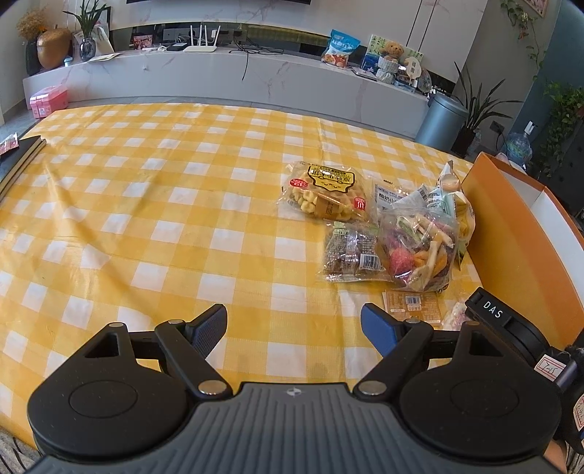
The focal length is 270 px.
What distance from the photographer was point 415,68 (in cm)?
136.0

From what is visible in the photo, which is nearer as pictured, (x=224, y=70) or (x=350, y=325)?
(x=350, y=325)

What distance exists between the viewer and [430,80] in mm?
1426

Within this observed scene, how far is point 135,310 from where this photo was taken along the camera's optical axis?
0.200 m

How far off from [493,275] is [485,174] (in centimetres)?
13.8

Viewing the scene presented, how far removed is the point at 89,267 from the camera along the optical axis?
0.693 ft

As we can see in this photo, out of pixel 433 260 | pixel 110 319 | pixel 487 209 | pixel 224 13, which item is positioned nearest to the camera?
pixel 110 319

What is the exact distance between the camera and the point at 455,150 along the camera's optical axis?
1.637 metres

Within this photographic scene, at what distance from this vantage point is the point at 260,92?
140.6cm

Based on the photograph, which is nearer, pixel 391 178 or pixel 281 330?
pixel 281 330

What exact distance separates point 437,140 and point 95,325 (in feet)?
5.625

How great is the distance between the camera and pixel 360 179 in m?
0.332

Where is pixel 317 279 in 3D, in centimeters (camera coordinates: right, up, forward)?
(2.2, -3.7, 26.2)

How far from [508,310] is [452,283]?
0.160 m

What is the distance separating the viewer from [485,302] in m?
0.149

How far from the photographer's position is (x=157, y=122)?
404mm

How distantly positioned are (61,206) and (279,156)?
1.039ft

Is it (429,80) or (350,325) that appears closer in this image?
(350,325)

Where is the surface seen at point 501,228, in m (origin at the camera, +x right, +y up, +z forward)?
(0.261, 0.017, 0.270)

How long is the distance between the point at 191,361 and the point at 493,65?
2.303 m

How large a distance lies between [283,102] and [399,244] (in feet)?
4.804

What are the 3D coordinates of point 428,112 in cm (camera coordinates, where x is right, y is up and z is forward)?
(81.0, 77.9, 136.5)

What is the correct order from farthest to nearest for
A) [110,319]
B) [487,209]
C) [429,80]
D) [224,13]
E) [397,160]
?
[429,80] → [224,13] → [397,160] → [487,209] → [110,319]
